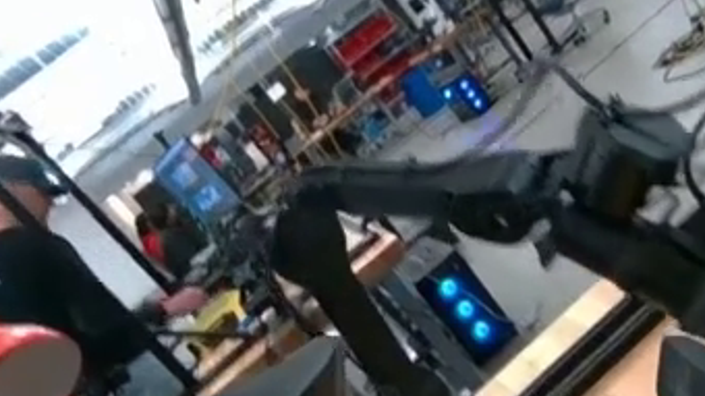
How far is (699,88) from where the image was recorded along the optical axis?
3570 millimetres

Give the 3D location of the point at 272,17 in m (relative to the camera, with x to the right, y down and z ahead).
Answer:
(-0.550, -1.294, 5.126)

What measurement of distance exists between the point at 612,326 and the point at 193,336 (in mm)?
1814

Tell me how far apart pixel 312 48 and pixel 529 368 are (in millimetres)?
4540

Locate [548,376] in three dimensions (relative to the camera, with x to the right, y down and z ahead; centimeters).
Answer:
(25.9, 23.5, 85.3)

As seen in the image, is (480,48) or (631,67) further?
(480,48)

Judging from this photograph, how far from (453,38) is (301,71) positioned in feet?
3.988

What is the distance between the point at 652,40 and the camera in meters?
4.806

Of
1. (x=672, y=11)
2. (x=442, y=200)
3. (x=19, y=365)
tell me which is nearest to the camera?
(x=442, y=200)

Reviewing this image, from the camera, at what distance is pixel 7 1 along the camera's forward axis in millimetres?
4211

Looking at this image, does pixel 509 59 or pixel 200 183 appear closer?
pixel 200 183

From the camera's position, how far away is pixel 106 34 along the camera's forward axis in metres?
5.007

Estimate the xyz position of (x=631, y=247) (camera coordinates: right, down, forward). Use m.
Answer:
(0.204, 0.036, 0.471)

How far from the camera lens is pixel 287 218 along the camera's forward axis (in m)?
0.672

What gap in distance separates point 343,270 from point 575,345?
37.2 centimetres

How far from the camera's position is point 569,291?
2.761 m

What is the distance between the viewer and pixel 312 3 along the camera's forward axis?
5.148 meters

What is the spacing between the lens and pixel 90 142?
5013 mm

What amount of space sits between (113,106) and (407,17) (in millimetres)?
2220

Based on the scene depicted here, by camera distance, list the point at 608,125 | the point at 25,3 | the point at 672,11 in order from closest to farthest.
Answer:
the point at 608,125, the point at 25,3, the point at 672,11

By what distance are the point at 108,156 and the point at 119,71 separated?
0.594 meters

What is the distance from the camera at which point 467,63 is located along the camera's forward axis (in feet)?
17.802

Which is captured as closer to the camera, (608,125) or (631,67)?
(608,125)
